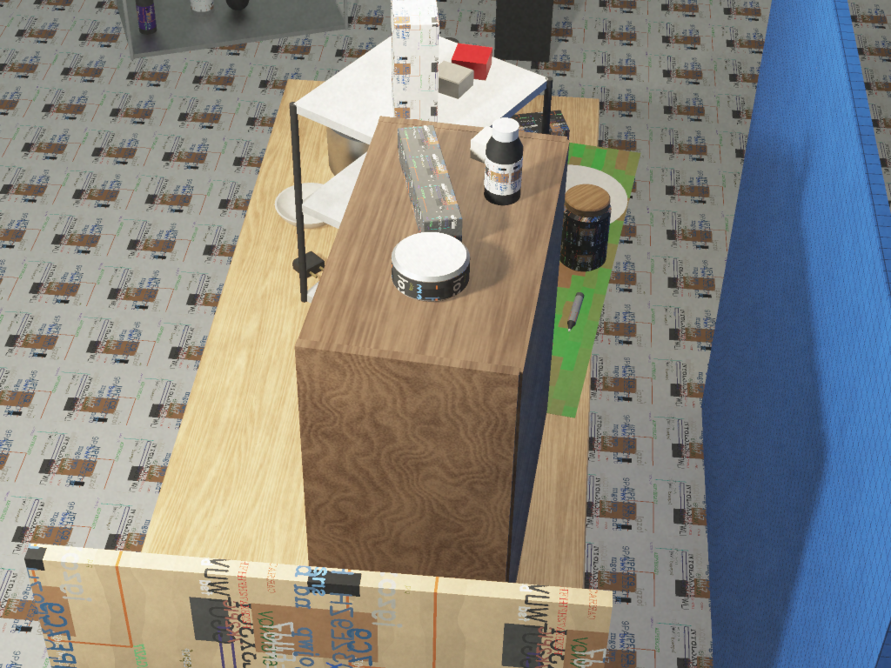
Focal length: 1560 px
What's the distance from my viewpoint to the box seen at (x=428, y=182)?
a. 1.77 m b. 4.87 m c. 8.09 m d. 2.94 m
a
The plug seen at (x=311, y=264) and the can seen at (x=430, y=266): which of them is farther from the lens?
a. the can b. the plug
b
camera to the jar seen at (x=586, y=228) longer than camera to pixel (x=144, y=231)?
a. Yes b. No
b
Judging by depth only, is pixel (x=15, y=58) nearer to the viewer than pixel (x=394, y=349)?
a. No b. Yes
a
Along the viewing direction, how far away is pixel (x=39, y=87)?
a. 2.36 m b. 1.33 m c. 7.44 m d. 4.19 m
d
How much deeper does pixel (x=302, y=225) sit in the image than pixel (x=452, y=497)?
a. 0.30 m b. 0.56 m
b
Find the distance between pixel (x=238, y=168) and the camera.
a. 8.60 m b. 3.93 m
b
